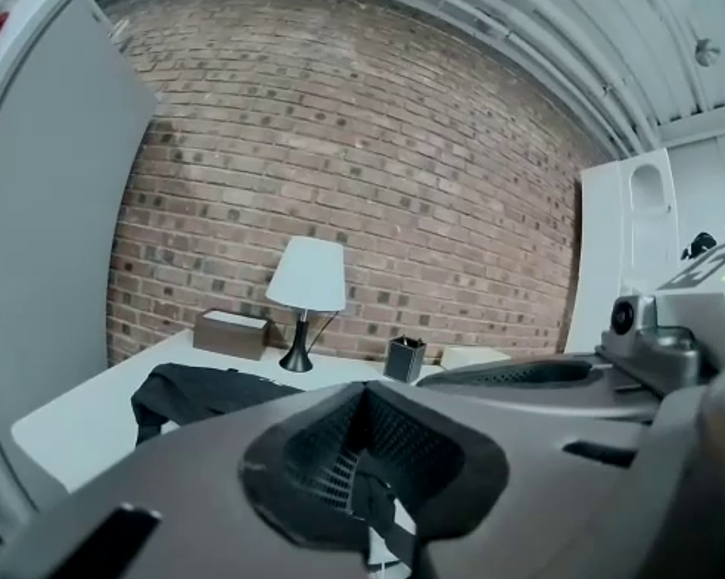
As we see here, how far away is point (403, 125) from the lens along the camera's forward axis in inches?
28.40

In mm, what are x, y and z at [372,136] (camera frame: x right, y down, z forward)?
(36, -557, 703)

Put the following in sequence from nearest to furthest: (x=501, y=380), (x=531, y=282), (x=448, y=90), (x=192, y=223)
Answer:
(x=501, y=380) < (x=192, y=223) < (x=448, y=90) < (x=531, y=282)

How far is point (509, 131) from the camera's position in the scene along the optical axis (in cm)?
83.6

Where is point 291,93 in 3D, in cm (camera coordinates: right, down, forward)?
(-26.1, -71.0, 61.6)

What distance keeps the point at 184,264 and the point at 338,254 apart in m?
0.53

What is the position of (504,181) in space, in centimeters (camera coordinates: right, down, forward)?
(65.7, -48.5, 85.4)

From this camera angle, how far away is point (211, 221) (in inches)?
24.61

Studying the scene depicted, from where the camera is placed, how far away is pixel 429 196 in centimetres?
78.0

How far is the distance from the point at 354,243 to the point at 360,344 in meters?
0.35

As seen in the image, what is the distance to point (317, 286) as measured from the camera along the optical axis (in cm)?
52.7

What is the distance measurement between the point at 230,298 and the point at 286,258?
0.30 m

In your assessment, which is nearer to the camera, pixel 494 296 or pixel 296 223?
pixel 296 223

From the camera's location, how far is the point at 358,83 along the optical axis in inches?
26.01

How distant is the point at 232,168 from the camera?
615 millimetres

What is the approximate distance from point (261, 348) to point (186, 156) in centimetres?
70.0

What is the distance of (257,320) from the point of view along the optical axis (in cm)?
65.5

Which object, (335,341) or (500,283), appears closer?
(335,341)

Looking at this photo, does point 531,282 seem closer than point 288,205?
No

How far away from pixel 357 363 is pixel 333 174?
64.8 cm

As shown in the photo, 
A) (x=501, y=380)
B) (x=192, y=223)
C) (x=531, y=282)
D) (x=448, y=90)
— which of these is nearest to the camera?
(x=501, y=380)

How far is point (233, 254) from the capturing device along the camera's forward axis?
0.66m

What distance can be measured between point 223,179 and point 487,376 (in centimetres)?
83.9
